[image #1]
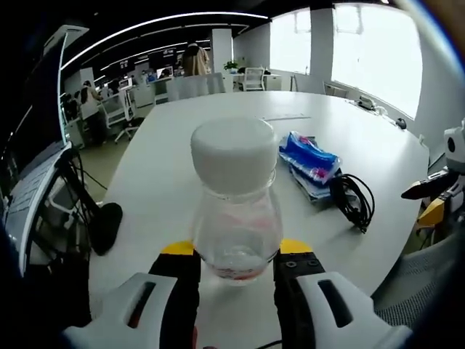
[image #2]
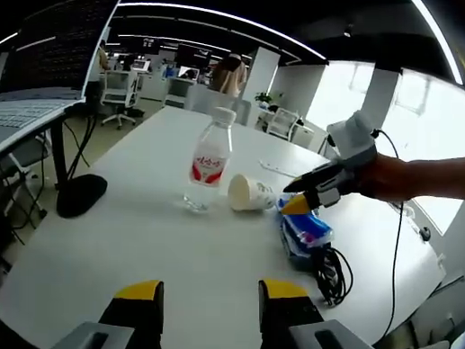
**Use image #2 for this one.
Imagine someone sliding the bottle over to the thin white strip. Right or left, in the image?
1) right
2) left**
1)

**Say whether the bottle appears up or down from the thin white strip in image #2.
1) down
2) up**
1)

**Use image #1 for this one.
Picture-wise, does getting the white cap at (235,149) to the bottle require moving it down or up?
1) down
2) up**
1)

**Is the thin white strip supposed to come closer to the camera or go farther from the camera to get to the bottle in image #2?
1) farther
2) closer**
2)

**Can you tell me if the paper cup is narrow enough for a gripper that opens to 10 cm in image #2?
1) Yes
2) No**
1)

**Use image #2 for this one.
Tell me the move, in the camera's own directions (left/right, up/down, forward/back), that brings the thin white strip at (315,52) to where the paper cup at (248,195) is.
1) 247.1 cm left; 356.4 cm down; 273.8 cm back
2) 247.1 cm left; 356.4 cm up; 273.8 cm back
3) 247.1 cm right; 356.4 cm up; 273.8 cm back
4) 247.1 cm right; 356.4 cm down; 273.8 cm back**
1)

